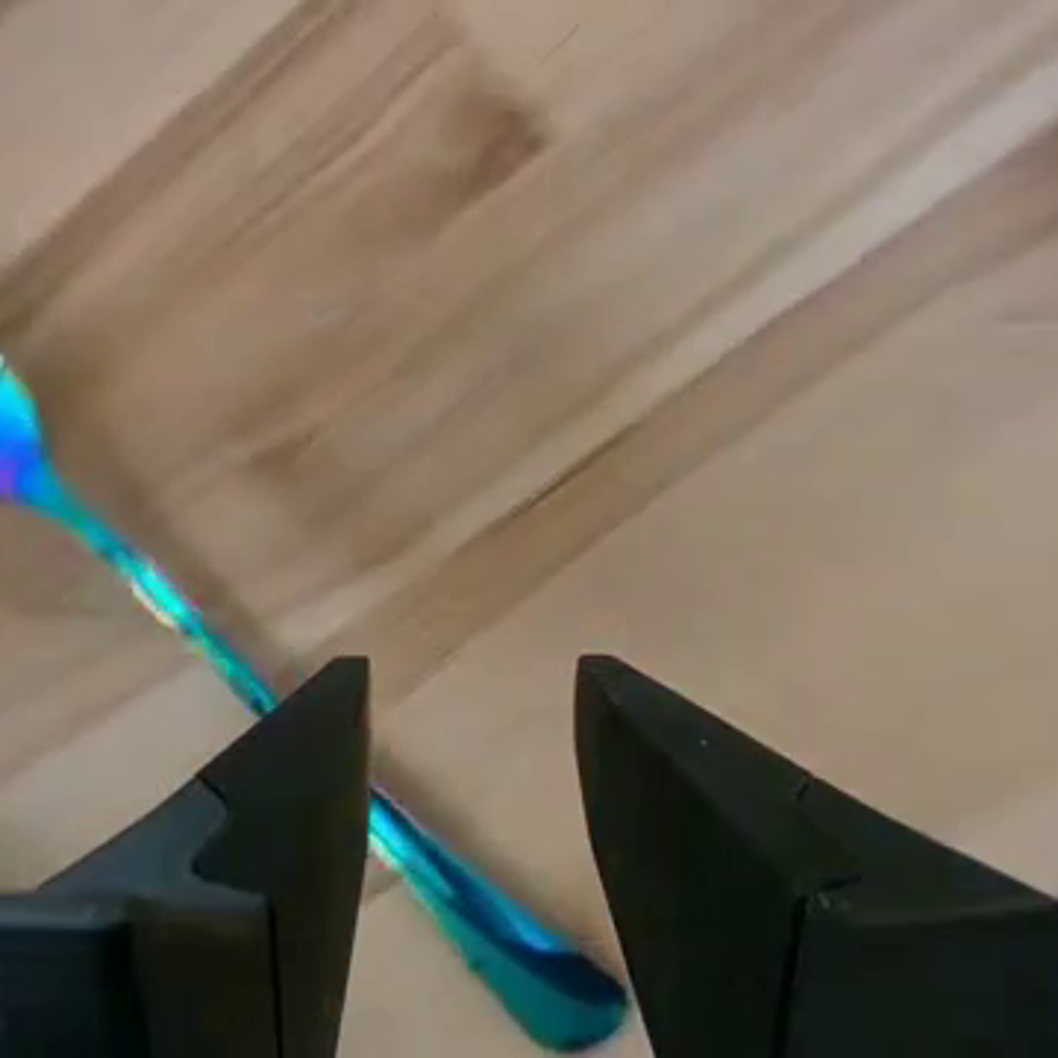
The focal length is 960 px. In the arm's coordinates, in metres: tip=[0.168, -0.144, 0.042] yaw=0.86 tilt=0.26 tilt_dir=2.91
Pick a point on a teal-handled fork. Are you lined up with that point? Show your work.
Teal-handled fork: pixel (127, 574)
Where the gripper would land: (498, 600)
Offset right in the image ≈ -0.069 m
Offset up in the image ≈ 0.003 m
Image right, in the arm's axes = (cos(yaw), sin(yaw)) = (cos(0.86), sin(0.86)) = (0.652, 0.758)
Image up, in the arm's axes = (-sin(yaw), cos(yaw)) = (-0.758, 0.652)
Move = offset right × image right + offset up × image up = -0.069 × (0.652, 0.758) + 0.003 × (-0.758, 0.652) = (-0.047, -0.050) m
Target = tip + move = (0.168, -0.144) + (-0.047, -0.050) = (0.121, -0.194) m
Distance to move = √((-0.047)² + (-0.050)²) = 0.069 m
Lined up (within 0.02 m)? 0.069 ≥ 0.02, so no
